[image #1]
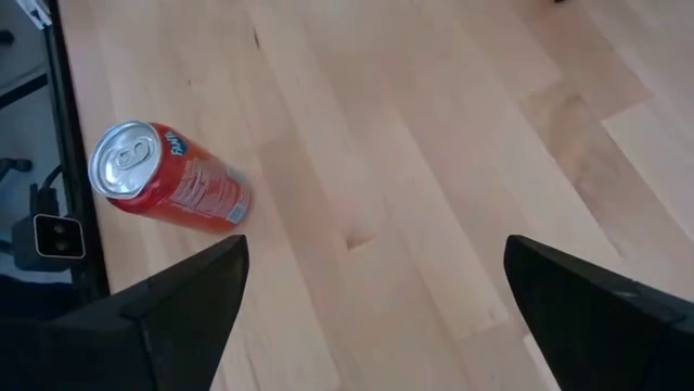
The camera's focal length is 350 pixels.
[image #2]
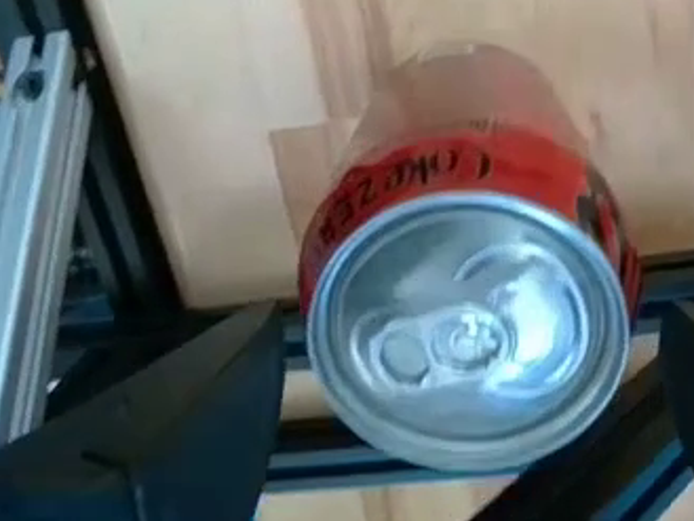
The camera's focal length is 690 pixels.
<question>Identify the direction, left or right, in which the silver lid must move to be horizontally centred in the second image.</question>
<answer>left</answer>
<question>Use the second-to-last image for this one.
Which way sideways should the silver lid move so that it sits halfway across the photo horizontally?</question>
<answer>right</answer>
